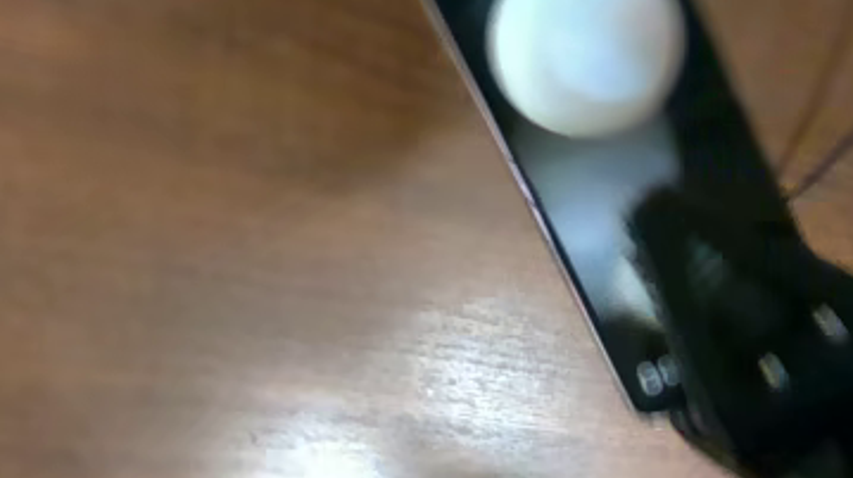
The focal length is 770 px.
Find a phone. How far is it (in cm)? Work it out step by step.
Location: (692, 151)
Endpoints: (521, 187), (726, 81)
Apparent span = sqrt((726 - 521)^2 + (187 - 81)^2) = 231 px
Real span: about 7.0 cm
Distance = focal length * real span / apparent span = 770 * 7.0 / 231 = 23.3 cm
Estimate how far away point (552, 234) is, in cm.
23.4
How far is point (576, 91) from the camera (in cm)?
22.6
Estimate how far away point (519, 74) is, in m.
0.225
